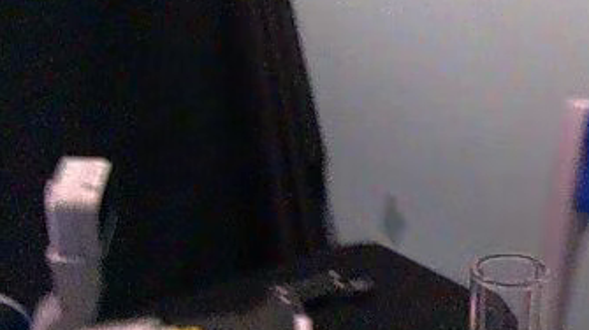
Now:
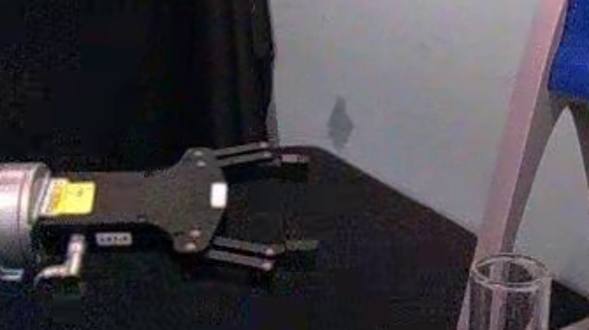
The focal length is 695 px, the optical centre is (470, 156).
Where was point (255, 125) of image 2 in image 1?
[314, 222]
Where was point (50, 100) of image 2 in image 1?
[133, 226]
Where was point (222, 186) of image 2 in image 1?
[305, 320]
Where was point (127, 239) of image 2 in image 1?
out of view
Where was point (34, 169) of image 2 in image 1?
[153, 325]
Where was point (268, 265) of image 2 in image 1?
out of view
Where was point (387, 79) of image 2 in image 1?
[433, 180]
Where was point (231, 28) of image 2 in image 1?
[285, 140]
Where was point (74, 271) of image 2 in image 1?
out of view
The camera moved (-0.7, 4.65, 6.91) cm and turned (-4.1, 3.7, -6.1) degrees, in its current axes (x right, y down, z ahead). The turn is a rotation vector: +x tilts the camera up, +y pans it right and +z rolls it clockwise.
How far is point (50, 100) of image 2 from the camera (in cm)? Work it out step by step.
Same point in image 1: (133, 226)
Lens distortion: small
Corrected for the turn = (133, 226) rotated by (4.1, -3.7, 6.1) degrees = (74, 138)
Disparity in y = 138 - 100 = 38 px
Pixels from centre = 138 - 156 = -18 px
Depth = (focal length * move down - pixels from centre * move ahead) / disparity = (695 * 4.65 - (-18) * 6.91) / 38 = (3231.75 - (-124.38)) / 38 = 3356.13 / 38 = 88.3 cm
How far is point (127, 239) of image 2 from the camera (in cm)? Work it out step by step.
Same point in image 1: out of view, so can't triangulate
Estimated depth ~ 38.7 cm
